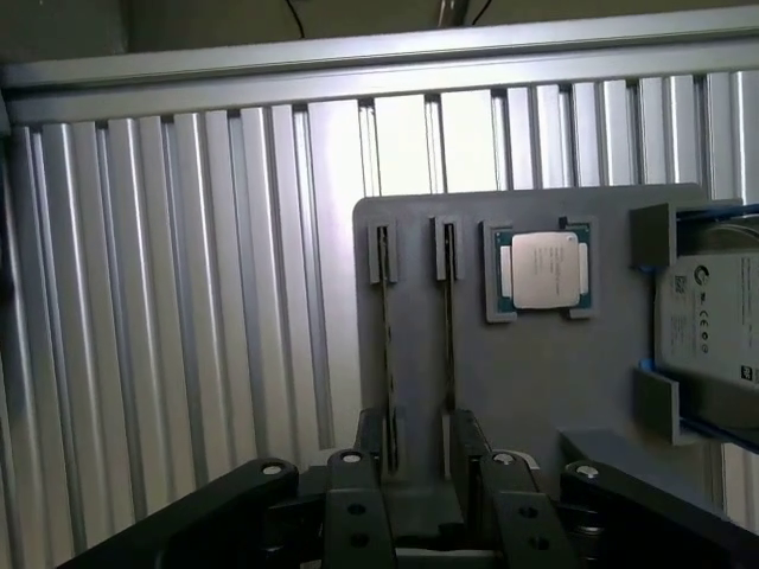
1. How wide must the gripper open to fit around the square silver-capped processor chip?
0.039m
